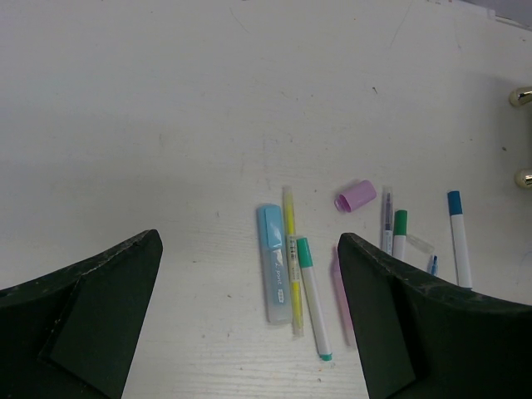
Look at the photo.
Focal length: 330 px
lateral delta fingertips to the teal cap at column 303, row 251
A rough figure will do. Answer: 5 centimeters to the right
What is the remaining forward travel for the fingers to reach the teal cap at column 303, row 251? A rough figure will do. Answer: About 9 centimeters
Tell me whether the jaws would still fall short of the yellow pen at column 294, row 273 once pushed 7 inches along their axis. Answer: No
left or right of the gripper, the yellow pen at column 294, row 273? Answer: Right
